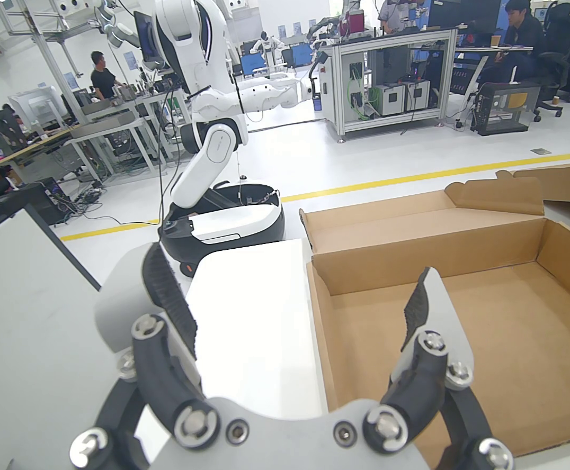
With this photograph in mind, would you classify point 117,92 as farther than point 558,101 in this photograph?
Yes

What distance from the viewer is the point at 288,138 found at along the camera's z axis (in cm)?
328.1

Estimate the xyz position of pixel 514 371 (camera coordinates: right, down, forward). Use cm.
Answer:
(22.6, 13.4, 22.1)

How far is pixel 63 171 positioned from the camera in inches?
119.73

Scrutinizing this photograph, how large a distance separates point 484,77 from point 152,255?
142.92 inches

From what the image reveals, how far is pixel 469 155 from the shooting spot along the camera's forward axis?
7.046 feet

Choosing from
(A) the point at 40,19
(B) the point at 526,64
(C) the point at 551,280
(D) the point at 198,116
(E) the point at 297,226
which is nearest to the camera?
(C) the point at 551,280

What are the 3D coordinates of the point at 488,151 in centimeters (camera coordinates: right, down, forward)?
(177.9, -74.2, 216.8)

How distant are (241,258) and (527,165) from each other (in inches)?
97.99

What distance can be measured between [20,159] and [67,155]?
0.583 meters

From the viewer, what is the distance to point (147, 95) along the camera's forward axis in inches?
129.30

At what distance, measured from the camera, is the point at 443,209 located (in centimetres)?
50.4

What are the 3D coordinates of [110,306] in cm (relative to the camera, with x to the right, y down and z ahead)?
(-5.7, 2.3, 8.1)

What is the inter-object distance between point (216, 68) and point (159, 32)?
0.215 metres

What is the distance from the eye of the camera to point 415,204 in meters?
0.532

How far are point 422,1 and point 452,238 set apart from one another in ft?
11.790

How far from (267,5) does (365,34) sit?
9.305 feet

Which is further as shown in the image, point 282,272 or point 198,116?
point 198,116

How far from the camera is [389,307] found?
31.3cm

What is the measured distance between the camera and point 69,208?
2.743m

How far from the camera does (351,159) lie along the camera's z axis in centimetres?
248.3

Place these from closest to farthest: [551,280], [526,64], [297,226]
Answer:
[551,280] < [297,226] < [526,64]
